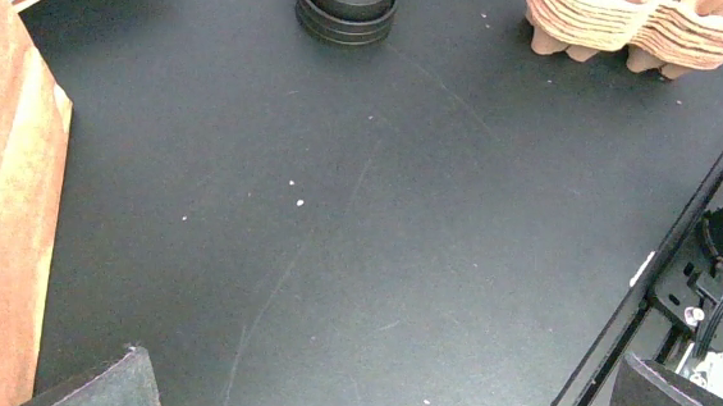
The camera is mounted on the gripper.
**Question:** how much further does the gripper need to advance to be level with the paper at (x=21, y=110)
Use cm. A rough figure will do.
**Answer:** The paper at (x=21, y=110) is 21 centimetres ahead.

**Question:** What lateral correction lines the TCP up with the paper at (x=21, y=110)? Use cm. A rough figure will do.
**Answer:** Just about 21 centimetres to the left.

